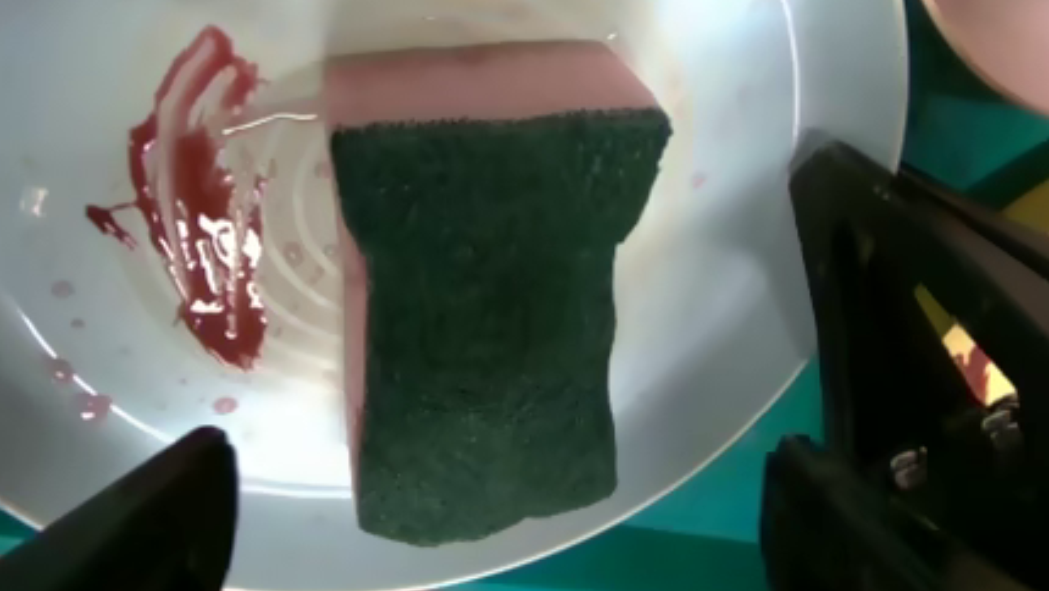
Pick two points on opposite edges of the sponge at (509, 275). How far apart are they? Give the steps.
Real size ≈ 9.3 cm
Endpoints: (492, 47), (528, 515)
Apparent size = √((528 − 492)² + (515 − 47)²) = 469 px
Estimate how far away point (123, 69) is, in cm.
13.2
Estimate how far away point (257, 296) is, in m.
0.16
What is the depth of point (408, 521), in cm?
15.6
